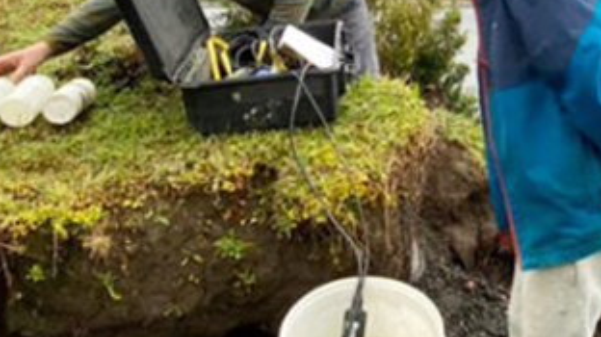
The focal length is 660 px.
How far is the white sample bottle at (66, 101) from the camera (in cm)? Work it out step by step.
Edge pixels: (90, 80), (47, 123)
Physical size ≈ 25.8 cm
Size in the image = sqrt((90 - 47)^2 + (123 - 80)^2) = 61 px
Distance from the camera = focal length * physical size / size in the image = 660 * 25.8 / 61 = 279.1 cm
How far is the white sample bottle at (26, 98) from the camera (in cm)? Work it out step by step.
Edge pixels: (43, 75), (8, 126)
Physical size ≈ 26.4 cm
Size in the image = sqrt((43 - 8)^2 + (126 - 75)^2) = 62 px
Distance from the camera = focal length * physical size / size in the image = 660 * 26.4 / 62 = 281.0 cm
